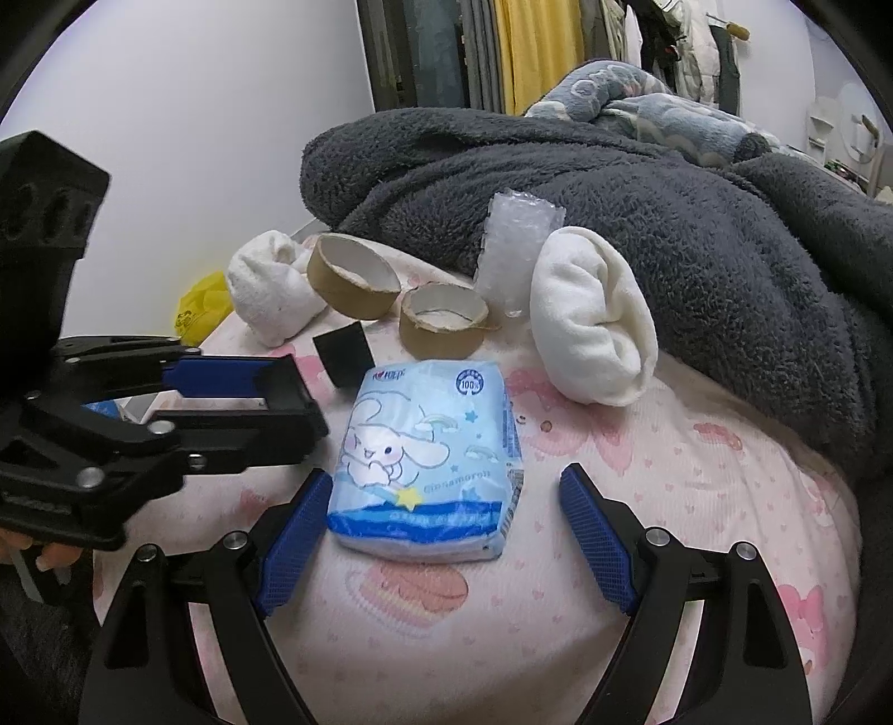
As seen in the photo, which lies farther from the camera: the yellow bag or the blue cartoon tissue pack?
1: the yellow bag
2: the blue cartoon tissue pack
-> 1
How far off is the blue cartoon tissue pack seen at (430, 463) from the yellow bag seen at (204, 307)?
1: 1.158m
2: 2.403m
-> 1
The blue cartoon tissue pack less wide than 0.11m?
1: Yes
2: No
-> 1
